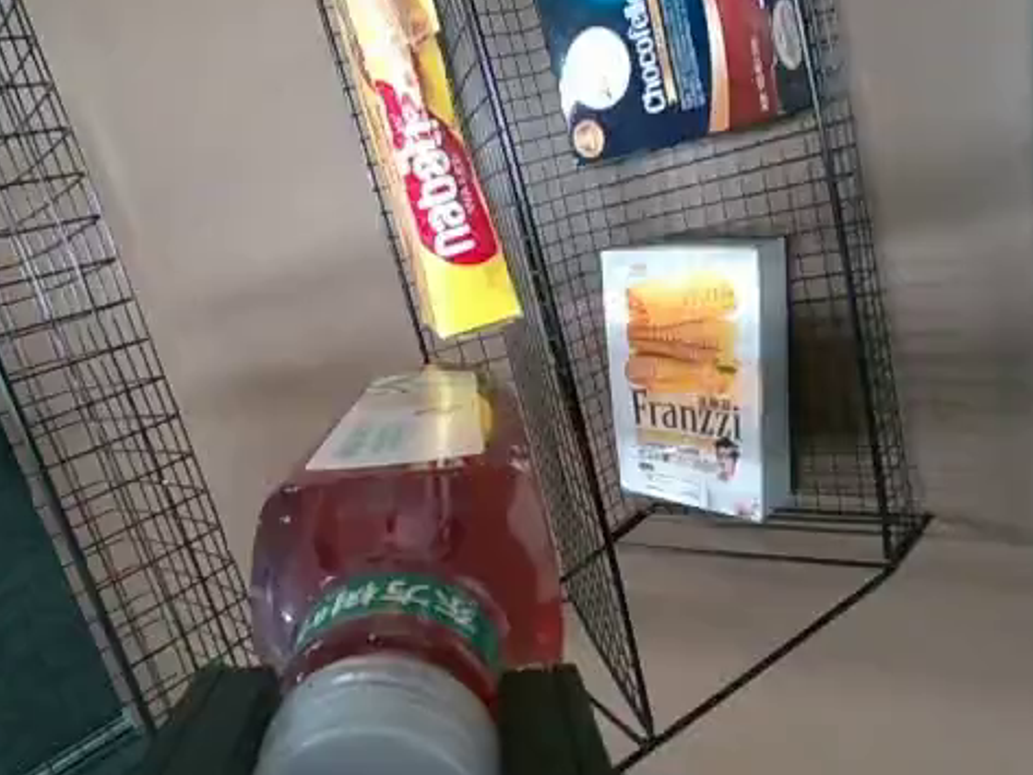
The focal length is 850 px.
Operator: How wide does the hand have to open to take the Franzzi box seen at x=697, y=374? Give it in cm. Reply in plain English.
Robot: Approximately 10.3 centimetres.
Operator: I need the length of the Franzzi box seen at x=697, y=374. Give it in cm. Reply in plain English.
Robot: It measures roughly 16.1 centimetres.
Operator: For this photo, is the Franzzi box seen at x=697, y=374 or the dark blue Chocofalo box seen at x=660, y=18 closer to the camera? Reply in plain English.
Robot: Going with the dark blue Chocofalo box.
